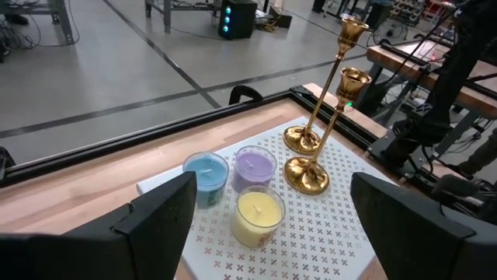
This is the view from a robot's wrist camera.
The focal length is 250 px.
**Question:** How wide is the yellow candle jar at <259, 213> where the fingers would close on it? Give it in cm.
**Answer:** 4.5 cm.

**Question:** Next: overall length of the yellow candle jar at <259, 213>. Give it in cm.
**Answer:** 6.3 cm.

